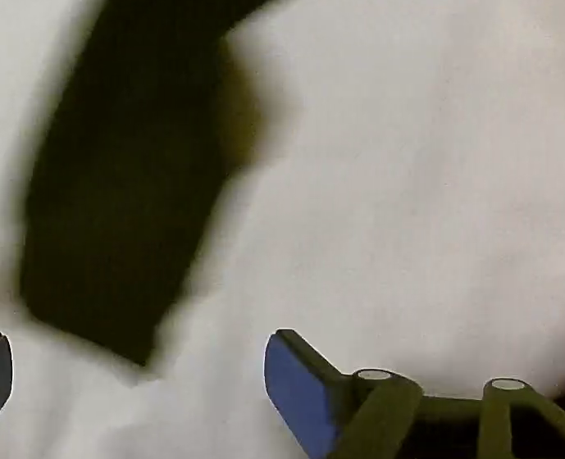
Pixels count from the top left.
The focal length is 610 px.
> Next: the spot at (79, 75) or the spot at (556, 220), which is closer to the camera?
spot at (556, 220)
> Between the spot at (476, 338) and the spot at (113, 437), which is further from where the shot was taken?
spot at (113, 437)
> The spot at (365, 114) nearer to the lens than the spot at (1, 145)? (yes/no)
Yes
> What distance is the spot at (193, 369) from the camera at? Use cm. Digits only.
31.1
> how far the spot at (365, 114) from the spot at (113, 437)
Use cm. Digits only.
22.6
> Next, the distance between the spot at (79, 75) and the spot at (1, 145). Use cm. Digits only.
8.3
